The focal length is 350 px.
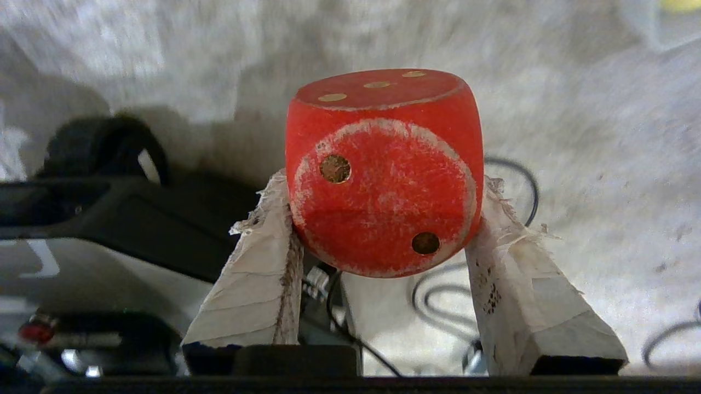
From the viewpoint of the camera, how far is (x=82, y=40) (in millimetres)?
405

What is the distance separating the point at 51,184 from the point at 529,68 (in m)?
0.502

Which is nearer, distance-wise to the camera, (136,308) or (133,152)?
(136,308)

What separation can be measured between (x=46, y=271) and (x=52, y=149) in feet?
0.581

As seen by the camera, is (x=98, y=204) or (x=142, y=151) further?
(x=142, y=151)

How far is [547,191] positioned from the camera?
0.509 meters

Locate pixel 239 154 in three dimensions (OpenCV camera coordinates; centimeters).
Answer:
(-15.8, -6.3, 49.2)

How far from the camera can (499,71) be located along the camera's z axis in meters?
0.406

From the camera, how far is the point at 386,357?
81.9 cm

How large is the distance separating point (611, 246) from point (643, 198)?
0.099 metres

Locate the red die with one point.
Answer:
(384, 169)

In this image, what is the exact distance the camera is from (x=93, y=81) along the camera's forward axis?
1.428ft

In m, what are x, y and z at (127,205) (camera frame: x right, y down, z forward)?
(-0.184, 0.004, 0.287)

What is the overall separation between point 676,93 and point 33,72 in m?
0.776

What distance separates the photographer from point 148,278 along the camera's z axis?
28.0 centimetres

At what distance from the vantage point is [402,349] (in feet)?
2.614

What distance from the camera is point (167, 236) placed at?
0.965ft

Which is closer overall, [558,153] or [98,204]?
[98,204]
